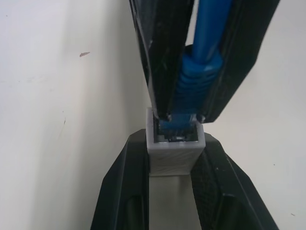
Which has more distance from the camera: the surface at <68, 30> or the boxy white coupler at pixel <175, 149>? the surface at <68, 30>
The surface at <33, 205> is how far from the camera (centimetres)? 9 cm
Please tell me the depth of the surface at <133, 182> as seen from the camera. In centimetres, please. 6 cm
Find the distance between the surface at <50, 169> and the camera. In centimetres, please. 10 cm
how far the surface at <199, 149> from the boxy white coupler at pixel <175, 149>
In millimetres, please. 9 mm
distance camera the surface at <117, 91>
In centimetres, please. 12 cm
